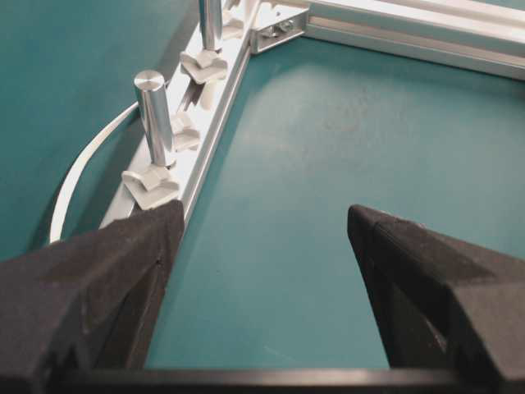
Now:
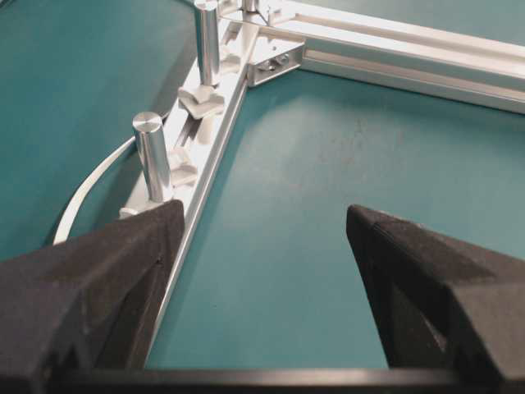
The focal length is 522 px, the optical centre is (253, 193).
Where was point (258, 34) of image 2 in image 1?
[262, 0]
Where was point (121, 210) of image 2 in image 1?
[123, 173]
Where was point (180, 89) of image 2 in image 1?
[182, 54]
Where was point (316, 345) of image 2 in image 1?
[321, 311]
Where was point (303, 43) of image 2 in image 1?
[307, 8]
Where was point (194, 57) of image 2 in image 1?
[196, 23]
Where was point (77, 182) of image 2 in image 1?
[78, 149]
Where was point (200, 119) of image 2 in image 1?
[203, 84]
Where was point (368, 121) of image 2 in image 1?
[374, 89]
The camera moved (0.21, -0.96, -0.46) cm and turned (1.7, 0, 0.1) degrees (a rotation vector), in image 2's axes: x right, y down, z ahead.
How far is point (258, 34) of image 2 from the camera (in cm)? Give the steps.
In image 1: (262, 0)
Lens distortion: small
Corrected for the turn = (262, 0) rotated by (-1.7, 0, -0.1) degrees = (262, 17)
Disparity in y = 17 - 34 = -17 px
Pixels from centre = 17 - 193 = -176 px
Depth = (focal length * move down - pixels from centre * move ahead) / disparity = (522 * (-0.96) - (-176) * (-0.46)) / (-17) = (-501.12 - 80.96) / (-17) = -582.08 / (-17) = 34.2 cm
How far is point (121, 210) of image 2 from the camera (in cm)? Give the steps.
In image 1: (123, 173)
Lens distortion: small
Corrected for the turn = (123, 173) rotated by (-1.7, 0, -0.1) degrees = (123, 189)
Disparity in y = 189 - 210 = -21 px
Pixels from centre = 189 - 193 = -4 px
Depth = (focal length * move down - pixels from centre * move ahead) / disparity = (522 * (-0.96) - (-4) * (-0.46)) / (-21) = (-501.12 - 1.84) / (-21) = -502.96 / (-21) = 24.0 cm
